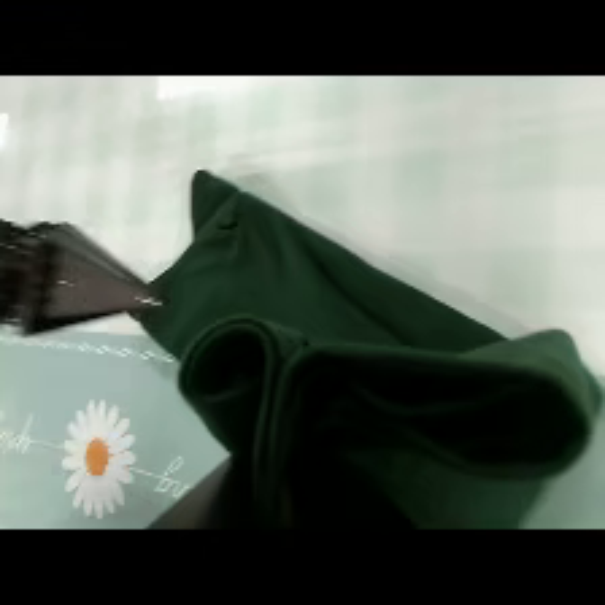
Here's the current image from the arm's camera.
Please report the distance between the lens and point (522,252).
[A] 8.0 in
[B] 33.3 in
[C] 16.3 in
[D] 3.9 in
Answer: C
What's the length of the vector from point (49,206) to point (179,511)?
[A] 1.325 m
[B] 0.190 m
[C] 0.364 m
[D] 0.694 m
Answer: D
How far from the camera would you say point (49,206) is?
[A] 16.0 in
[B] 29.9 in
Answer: B
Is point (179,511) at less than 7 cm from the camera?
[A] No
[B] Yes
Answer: A
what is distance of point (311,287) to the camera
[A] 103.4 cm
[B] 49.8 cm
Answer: B
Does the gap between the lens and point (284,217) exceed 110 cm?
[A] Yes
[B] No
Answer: B
